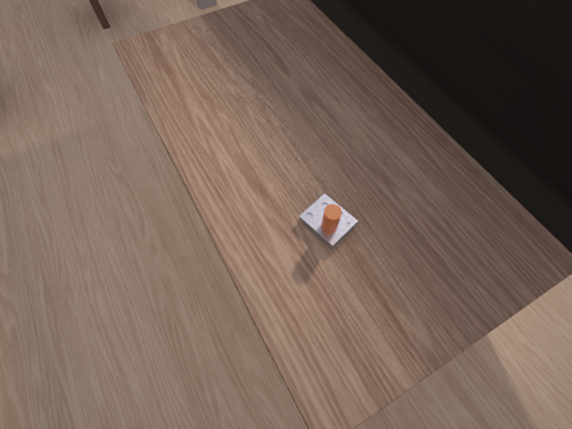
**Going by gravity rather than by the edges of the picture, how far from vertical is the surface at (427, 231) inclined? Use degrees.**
90°

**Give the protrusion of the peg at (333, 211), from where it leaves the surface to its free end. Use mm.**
70 mm

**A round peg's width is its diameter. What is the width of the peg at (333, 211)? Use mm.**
37 mm

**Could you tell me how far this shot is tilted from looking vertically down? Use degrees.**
28°

